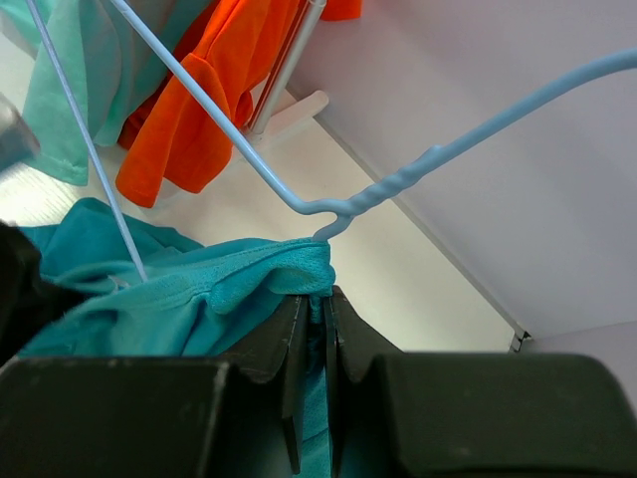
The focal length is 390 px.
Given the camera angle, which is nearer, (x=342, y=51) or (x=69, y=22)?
(x=69, y=22)

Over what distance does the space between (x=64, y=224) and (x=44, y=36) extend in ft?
0.744

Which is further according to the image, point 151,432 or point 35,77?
point 35,77

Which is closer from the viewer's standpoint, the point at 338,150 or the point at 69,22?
the point at 69,22

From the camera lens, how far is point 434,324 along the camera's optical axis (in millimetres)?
636

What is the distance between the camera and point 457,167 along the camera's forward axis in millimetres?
630

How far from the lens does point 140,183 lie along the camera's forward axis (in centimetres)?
32.9

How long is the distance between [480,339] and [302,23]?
562mm

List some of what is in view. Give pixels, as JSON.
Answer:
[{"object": "pale-blue hanger", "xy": [383, 190]}]

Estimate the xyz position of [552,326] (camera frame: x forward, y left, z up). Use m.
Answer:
(0.703, -0.431, -0.160)

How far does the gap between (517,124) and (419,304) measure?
0.993 ft

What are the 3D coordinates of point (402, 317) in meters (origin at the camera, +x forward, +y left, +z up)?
(0.612, -0.137, -0.124)

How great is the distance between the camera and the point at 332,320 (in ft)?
0.357

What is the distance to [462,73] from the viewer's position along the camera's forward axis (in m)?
0.540

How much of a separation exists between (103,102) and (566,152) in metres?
0.552

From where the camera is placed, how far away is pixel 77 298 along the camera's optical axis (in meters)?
0.266

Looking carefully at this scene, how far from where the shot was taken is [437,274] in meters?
0.684

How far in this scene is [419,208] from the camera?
72.2 centimetres
